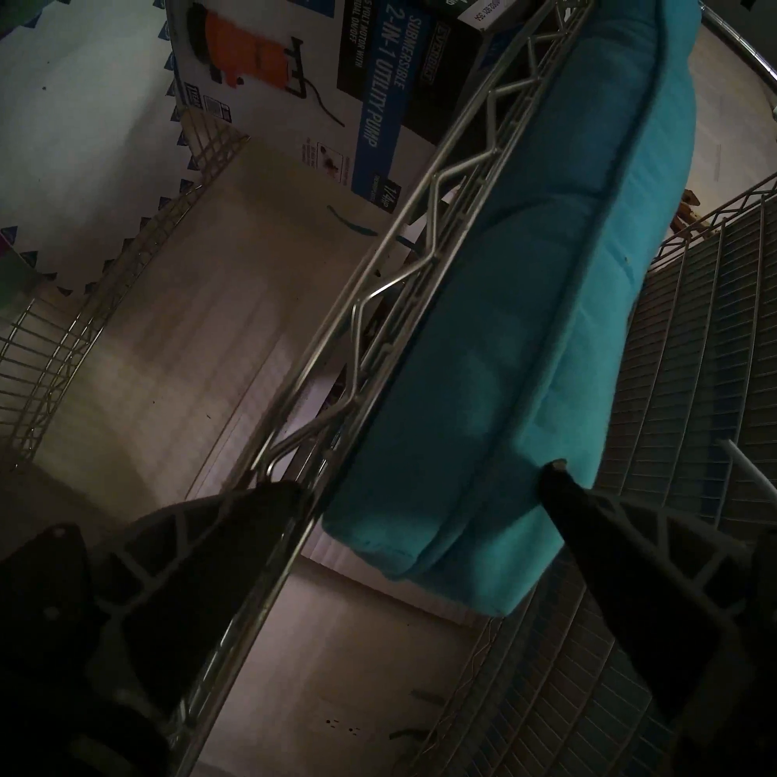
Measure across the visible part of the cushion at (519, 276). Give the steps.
Real size ≈ 6.8 cm
Opposite edges: (462, 246), (626, 333)
Size in pixels = √((626 - 462)² + (333 - 246)²) = 186 px
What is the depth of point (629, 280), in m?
0.137
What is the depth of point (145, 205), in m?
0.389
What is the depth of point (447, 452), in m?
0.112
